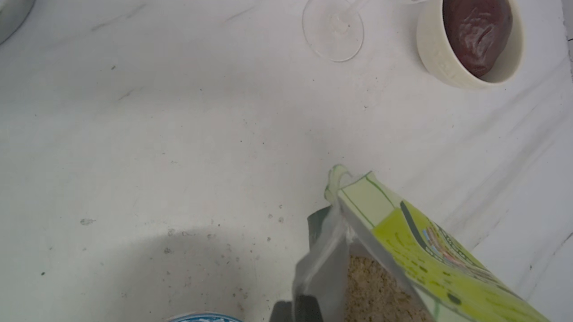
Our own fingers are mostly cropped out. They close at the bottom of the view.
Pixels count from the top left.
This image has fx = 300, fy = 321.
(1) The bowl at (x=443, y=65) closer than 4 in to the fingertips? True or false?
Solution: false
